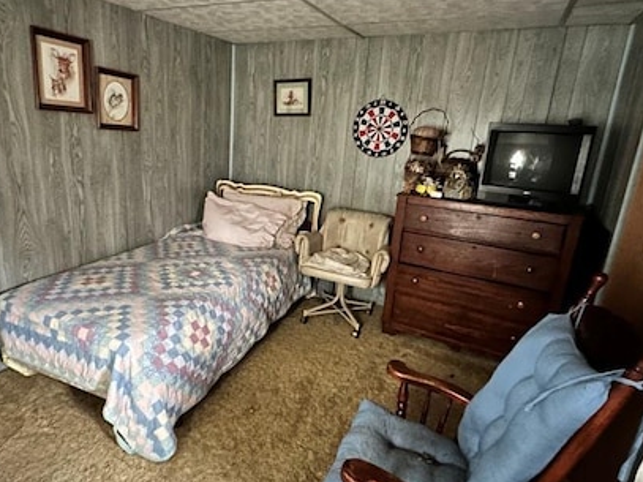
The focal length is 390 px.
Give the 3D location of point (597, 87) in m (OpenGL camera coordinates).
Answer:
(1.82, 1.03, -2.80)

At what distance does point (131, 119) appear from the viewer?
268 cm

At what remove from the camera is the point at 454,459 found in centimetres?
139

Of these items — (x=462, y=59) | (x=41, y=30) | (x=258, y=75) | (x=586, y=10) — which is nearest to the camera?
(x=41, y=30)

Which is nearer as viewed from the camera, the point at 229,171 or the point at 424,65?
the point at 424,65

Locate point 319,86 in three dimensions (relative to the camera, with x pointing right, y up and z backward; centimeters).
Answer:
(-4, 133, -333)

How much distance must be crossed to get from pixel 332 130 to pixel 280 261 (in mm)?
1265

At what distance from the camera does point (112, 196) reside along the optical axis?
2.66 meters

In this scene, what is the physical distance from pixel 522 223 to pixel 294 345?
1.69 meters

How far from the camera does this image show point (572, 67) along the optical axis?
9.23 ft

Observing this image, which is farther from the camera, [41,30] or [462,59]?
[462,59]

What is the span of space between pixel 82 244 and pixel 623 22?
12.4 feet

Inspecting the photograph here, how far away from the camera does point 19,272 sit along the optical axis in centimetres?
211

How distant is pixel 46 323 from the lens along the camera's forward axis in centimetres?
182

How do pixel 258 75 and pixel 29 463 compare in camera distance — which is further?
pixel 258 75

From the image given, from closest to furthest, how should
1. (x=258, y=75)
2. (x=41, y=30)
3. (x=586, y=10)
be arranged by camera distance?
(x=41, y=30) < (x=586, y=10) < (x=258, y=75)

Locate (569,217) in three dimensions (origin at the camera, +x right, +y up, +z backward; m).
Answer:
(1.44, 0.14, -2.47)

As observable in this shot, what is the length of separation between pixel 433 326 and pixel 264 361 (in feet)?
4.10

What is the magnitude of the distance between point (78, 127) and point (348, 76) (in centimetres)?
209

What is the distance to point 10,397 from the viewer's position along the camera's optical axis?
1.94 meters

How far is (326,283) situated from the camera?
3.69 meters

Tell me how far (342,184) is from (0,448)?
2.84 meters

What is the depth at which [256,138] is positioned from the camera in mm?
3640
